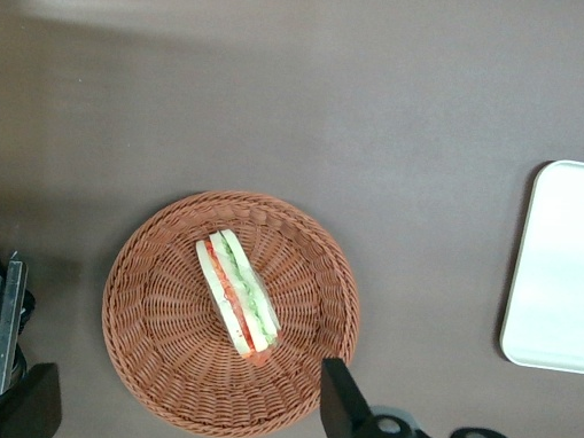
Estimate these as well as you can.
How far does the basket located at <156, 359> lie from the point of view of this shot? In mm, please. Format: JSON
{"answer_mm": 546}
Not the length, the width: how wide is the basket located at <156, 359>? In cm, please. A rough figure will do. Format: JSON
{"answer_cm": 29}
